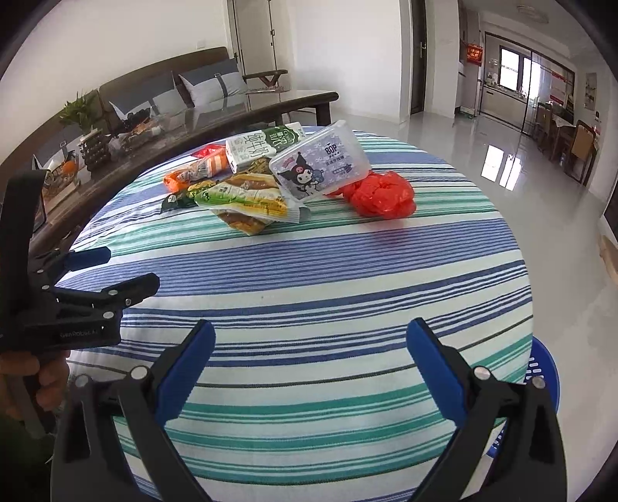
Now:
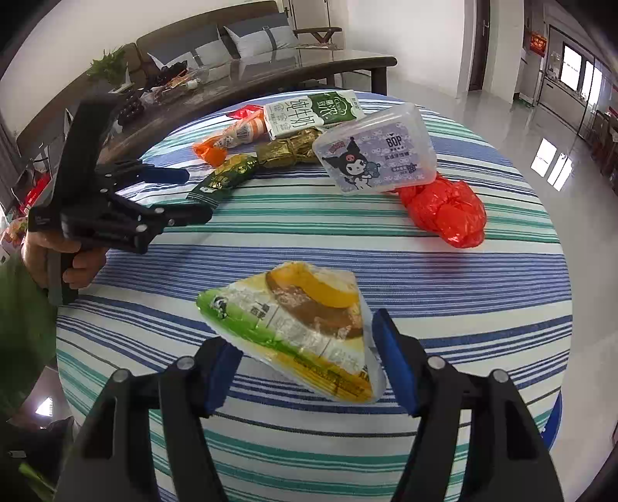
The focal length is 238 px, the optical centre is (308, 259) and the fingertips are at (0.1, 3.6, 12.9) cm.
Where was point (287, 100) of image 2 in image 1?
[245, 135]
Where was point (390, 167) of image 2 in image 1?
[331, 170]
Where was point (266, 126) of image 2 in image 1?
[227, 159]
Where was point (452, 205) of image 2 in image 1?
[384, 188]
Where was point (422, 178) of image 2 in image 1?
[358, 175]
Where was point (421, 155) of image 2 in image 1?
[354, 156]
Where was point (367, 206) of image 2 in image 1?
[318, 208]
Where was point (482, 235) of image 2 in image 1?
[413, 205]
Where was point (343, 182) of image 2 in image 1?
[296, 191]
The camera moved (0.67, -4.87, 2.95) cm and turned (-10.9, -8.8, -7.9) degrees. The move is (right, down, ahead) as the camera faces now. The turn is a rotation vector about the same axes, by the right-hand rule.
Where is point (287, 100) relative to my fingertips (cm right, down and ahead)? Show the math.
In image 1: (245, 135)
Lens distortion: too large to triangulate
Estimated depth ≈ 23.2 cm
Right of the camera ≈ -2.4 cm
Down from the camera ≈ -18.5 cm
From the fingertips = (right, down, depth) - fingertips = (-2.4, -18.5, 23.2) - (0.1, 3.6, 12.9) = (-2.5, -22.1, 10.3) cm
Between the fingers? no
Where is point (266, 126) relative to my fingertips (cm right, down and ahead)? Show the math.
In image 1: (227, 159)
Lens distortion: too large to triangulate
Estimated depth ≈ 24.8 cm
Right of the camera ≈ -5.0 cm
Down from the camera ≈ -15.8 cm
From the fingertips = (right, down, depth) - fingertips = (-5.0, -15.8, 24.8) - (0.1, 3.6, 12.9) = (-5.1, -19.4, 11.9) cm
Between the fingers? no
